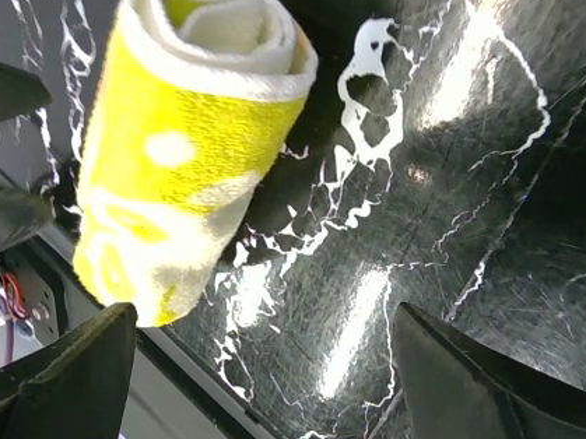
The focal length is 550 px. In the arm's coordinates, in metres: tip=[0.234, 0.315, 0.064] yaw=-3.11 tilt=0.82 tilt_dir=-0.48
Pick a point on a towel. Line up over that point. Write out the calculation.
Towel: pixel (210, 66)
Where the gripper would land: (373, 243)
Error right in the picture ≈ -0.019 m
Error up in the picture ≈ 0.063 m
Picture right, in the arm's axes = (cos(yaw), sin(yaw)) = (cos(-3.11), sin(-3.11)) = (-1.000, -0.032)
Picture up, in the arm's axes = (-sin(yaw), cos(yaw)) = (0.032, -1.000)
Move = error right * picture right + error up * picture up = -0.019 * (-1.000, -0.032) + 0.063 * (0.032, -1.000) = (0.021, -0.062) m
Target = tip + move = (0.234, 0.315) + (0.021, -0.062) = (0.255, 0.253) m
Distance to move = sqrt(0.021^2 + (-0.062)^2) = 0.065 m
Lined up before moving (within 0.02 m)? 0.065 >= 0.02, so no
